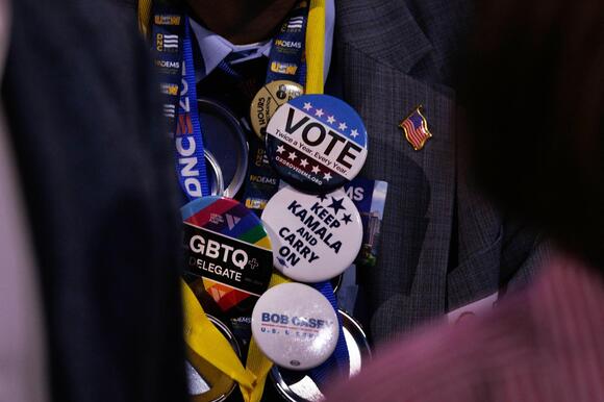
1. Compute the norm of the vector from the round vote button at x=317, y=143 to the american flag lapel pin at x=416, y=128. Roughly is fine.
That's roughly 7 centimeters.
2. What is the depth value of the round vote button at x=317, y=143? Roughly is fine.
The depth is 74 centimeters.
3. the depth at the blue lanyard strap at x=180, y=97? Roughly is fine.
Looks like 74 centimeters.
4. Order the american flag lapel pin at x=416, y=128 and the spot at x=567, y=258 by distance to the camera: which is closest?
The spot at x=567, y=258, by the look of it.
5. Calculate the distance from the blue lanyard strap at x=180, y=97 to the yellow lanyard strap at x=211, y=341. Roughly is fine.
About 14 centimeters.
